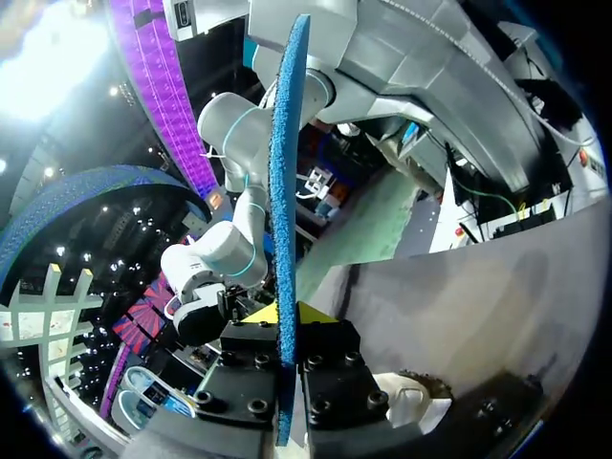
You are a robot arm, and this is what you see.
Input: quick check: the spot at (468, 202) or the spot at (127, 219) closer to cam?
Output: The spot at (468, 202)
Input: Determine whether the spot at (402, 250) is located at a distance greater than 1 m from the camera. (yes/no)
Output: Yes
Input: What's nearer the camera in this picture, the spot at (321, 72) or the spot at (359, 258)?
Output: The spot at (321, 72)
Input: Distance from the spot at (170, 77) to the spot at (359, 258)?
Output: 4.98 m
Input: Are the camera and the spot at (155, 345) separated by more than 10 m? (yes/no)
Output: No
